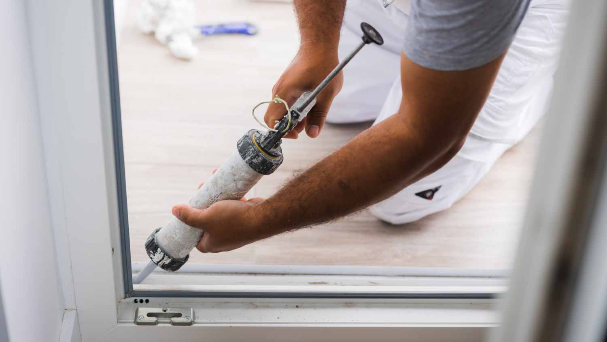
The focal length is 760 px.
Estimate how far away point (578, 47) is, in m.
0.50
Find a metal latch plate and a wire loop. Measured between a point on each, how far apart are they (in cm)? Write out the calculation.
Metal latch plate: at (164, 316), depth: about 112.6 cm
Wire loop: at (275, 101), depth: about 106.5 cm
Difference in the image plane: about 35.6 cm
Depth difference = 112.6 - 106.5 = 6.1 cm
Straight-line distance = sqrt(difference in the image plane^2 + depth difference^2) = sqrt(35.6^2 + 6.1^2) = 36.1 cm
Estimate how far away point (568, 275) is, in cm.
52.1
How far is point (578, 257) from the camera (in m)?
0.52
